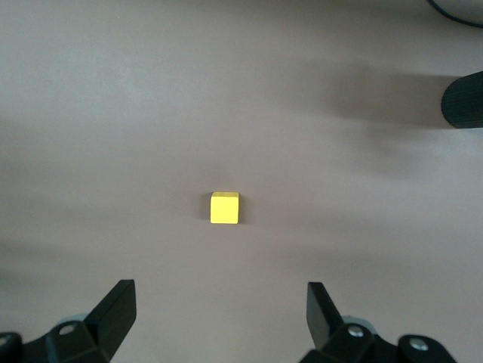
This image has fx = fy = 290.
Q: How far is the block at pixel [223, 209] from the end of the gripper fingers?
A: 36.2 cm from the fingertips.
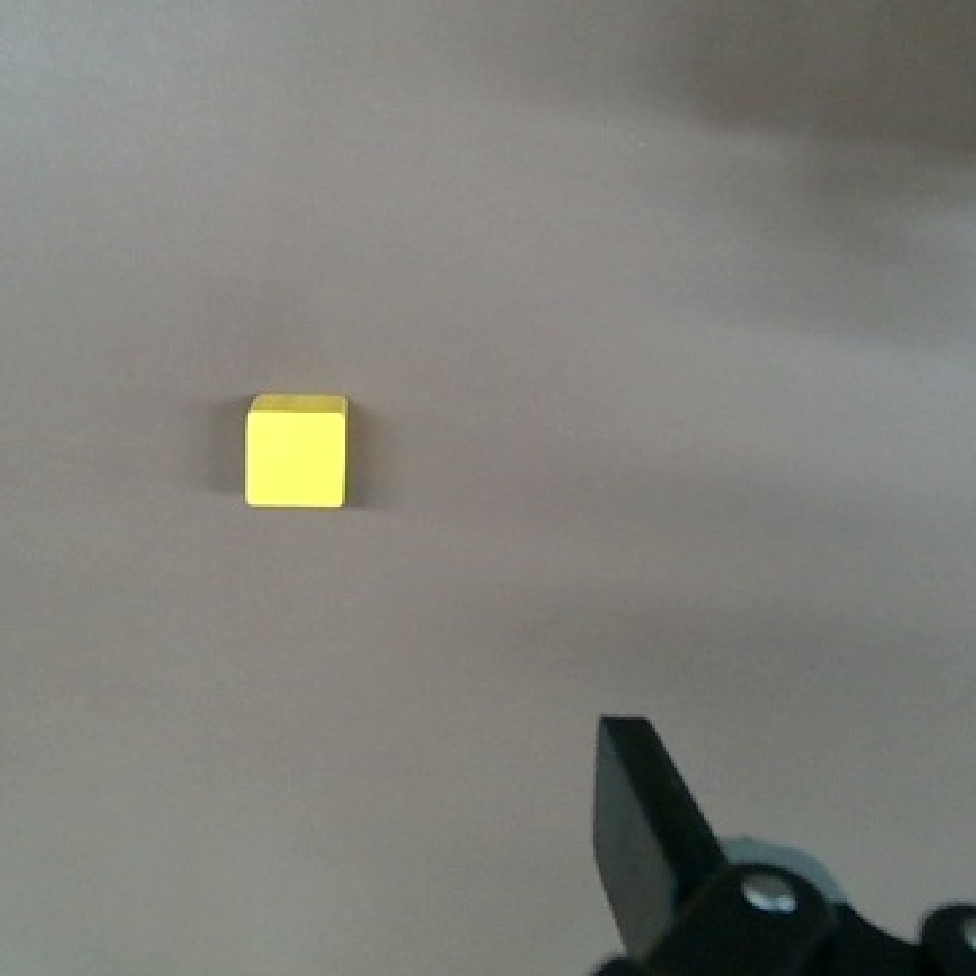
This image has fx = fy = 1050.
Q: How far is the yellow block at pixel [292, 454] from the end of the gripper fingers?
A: 36.2 cm from the fingertips.
